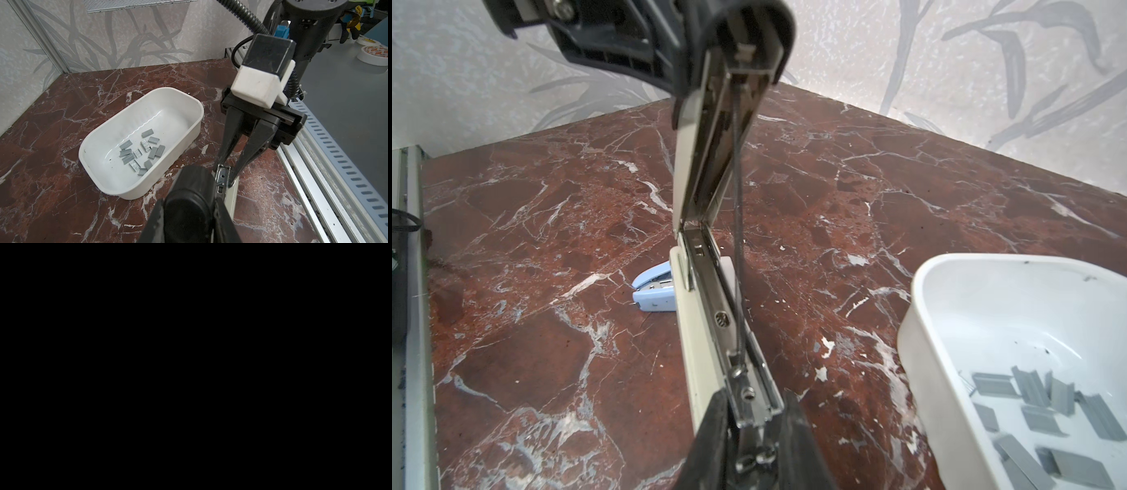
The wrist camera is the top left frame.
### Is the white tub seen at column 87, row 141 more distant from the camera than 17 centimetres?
yep

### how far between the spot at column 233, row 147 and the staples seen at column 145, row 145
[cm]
22.1 centimetres

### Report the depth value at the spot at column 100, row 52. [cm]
64.0 centimetres

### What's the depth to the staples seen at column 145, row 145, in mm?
346 millimetres

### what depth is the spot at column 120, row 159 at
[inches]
13.0 inches

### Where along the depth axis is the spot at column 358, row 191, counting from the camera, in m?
0.269 metres

